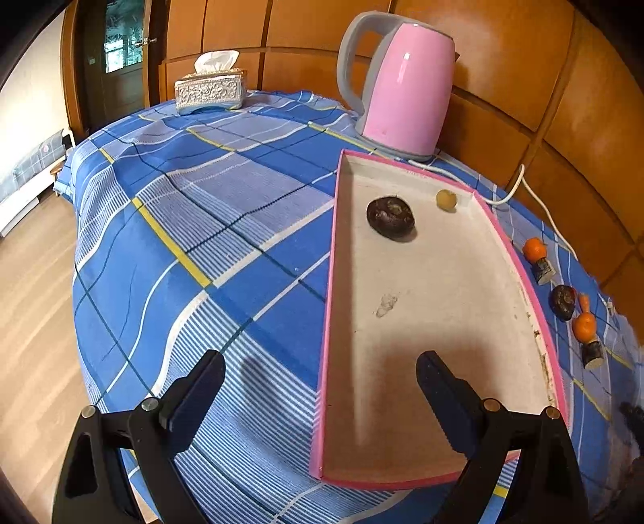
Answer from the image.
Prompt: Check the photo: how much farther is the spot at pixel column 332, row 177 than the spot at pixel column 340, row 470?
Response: about 17.7 centimeters

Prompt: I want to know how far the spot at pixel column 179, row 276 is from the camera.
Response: about 15.7 centimeters

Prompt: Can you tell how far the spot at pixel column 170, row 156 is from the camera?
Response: about 26.7 centimeters

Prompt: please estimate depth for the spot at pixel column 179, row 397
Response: about 6.8 centimeters

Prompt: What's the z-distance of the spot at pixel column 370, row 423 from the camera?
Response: about 11.7 centimeters

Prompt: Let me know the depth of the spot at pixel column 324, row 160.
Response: about 30.1 centimeters

